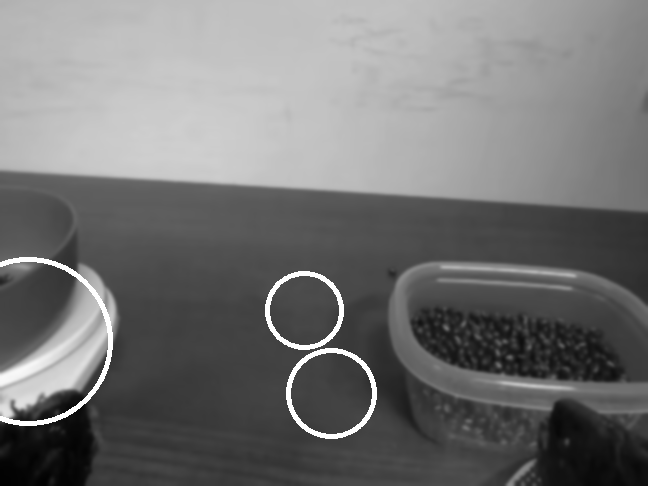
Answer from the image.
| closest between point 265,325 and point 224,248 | point 265,325 |
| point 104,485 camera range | 25.8 cm |
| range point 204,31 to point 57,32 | 17.8 cm |
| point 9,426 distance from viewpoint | 7.4 cm |
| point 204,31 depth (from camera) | 54.3 cm |
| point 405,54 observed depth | 53.9 cm |
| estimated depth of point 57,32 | 55.7 cm |
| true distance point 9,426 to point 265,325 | 31.1 cm |
